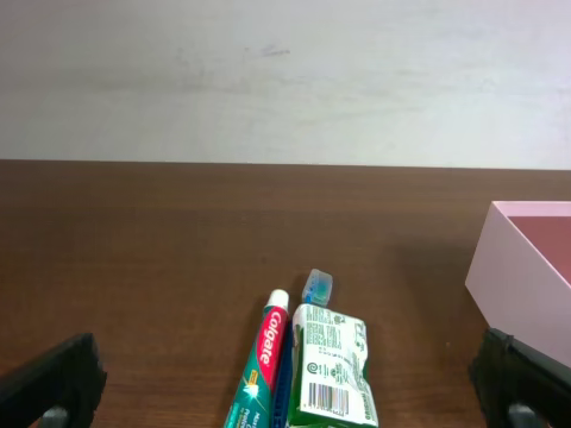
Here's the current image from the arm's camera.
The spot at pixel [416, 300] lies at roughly 354 millimetres from the camera.
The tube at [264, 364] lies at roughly 269 millimetres from the camera.
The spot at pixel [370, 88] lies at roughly 560 millimetres from the camera.
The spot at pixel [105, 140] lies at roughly 617 millimetres from the camera.
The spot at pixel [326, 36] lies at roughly 526 millimetres from the camera.
